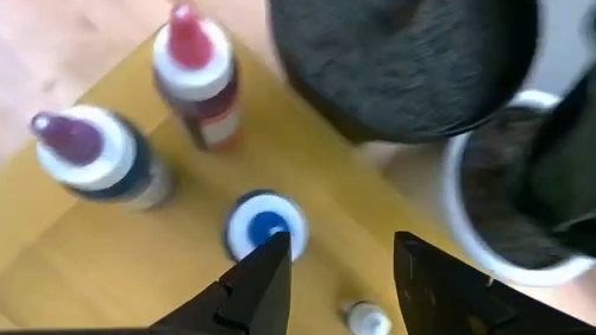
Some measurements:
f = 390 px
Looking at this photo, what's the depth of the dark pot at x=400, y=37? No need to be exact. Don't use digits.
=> Seven inches.
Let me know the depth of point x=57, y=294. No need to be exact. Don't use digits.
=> Eight inches.
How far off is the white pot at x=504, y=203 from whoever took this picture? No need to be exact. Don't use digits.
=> Seven inches.
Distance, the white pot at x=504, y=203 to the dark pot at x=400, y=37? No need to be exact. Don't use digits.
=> Four inches.
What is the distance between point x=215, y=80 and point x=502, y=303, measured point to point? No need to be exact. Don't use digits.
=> Five inches.
